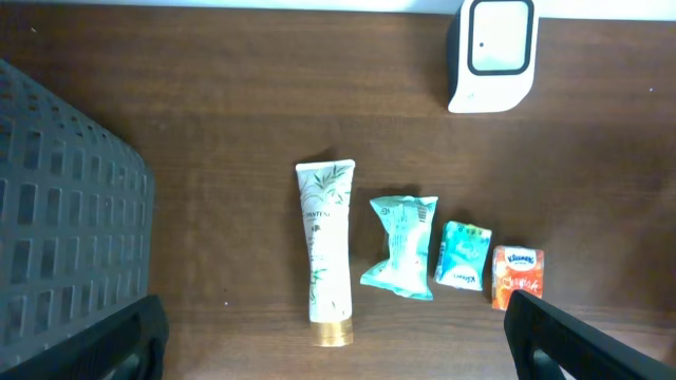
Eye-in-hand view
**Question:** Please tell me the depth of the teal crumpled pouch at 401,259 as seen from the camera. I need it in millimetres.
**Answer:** 384

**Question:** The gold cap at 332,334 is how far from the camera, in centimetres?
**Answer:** 37.8

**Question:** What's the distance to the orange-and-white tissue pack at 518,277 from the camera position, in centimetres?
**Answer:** 40.7

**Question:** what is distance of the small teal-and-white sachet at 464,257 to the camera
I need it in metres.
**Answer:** 0.400

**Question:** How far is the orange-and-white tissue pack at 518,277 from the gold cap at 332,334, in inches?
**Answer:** 9.1

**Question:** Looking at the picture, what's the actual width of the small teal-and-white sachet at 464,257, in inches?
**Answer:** 2.1

